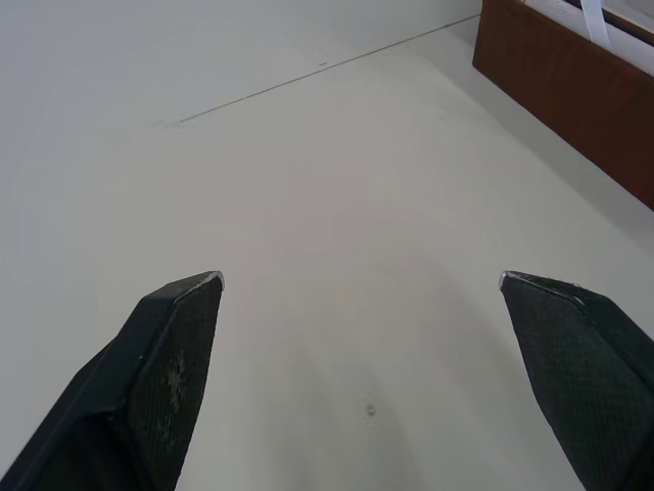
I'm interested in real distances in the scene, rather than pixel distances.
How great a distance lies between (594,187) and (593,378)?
7.09 inches

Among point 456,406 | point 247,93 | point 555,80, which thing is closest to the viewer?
point 456,406

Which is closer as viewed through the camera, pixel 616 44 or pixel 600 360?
pixel 600 360

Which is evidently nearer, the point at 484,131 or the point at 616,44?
the point at 616,44

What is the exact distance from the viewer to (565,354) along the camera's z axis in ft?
0.24

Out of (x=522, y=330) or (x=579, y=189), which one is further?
(x=579, y=189)

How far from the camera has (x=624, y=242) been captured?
0.19 m

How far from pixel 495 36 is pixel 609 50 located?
0.251ft

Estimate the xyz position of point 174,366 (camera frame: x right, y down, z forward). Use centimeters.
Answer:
(-2.6, 2.1, 6.9)

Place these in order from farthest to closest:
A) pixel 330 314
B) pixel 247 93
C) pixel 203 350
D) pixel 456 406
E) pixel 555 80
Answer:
1. pixel 247 93
2. pixel 555 80
3. pixel 330 314
4. pixel 456 406
5. pixel 203 350

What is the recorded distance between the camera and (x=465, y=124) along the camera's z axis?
0.25 m

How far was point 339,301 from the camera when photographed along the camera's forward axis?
0.18 metres

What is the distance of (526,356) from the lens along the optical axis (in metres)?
0.09

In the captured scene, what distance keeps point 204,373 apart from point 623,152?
0.709 ft

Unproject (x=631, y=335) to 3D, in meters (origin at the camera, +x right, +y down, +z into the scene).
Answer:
(0.049, 0.015, 0.064)

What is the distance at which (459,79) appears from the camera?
27.9 centimetres

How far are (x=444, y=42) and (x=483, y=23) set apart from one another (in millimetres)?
59

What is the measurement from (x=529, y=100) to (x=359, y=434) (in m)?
0.21

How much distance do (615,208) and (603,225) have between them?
0.01 meters

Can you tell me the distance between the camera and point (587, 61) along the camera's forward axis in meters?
0.20

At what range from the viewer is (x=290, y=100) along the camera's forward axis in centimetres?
28.4

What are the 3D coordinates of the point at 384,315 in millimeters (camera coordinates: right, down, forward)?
(25, 31, 175)

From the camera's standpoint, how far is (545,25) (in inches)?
8.39
